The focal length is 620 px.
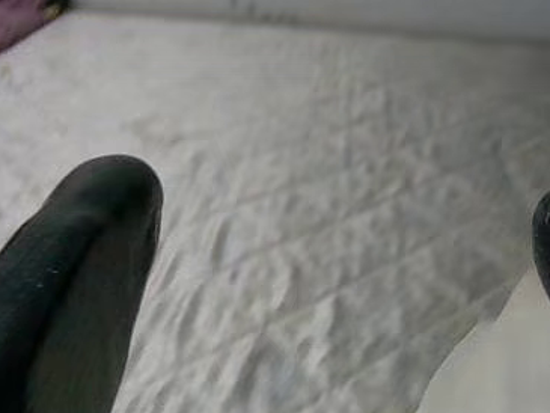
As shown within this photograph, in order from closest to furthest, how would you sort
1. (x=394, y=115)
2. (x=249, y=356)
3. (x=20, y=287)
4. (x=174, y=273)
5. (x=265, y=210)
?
(x=20, y=287), (x=249, y=356), (x=174, y=273), (x=265, y=210), (x=394, y=115)

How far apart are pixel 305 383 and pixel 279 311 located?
9.4 centimetres

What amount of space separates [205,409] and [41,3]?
108.5cm

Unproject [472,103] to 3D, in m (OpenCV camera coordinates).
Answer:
(0.349, -0.182, 1.041)

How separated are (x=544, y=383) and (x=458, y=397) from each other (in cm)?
5.6

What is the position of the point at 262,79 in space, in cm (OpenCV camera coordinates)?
(-2.1, -23.6, 111.0)

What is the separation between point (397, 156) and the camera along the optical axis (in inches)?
35.22

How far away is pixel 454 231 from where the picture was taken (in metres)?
0.75

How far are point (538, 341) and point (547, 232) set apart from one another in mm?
366

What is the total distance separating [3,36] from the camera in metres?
1.20

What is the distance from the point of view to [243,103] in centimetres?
102.6

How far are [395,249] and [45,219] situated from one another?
66.4 cm

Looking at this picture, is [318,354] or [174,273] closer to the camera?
[318,354]

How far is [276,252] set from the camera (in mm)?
712

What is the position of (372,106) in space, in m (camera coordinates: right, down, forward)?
(0.169, -0.172, 1.024)

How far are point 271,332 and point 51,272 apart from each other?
0.56 m

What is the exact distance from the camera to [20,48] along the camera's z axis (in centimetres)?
121.2

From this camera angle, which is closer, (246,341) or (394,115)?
(246,341)

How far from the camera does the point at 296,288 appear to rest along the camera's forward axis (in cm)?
66.3

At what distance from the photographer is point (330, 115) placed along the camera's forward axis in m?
0.99

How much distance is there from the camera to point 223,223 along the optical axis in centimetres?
75.3

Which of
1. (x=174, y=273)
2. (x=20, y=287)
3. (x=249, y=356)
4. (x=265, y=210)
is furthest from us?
(x=265, y=210)
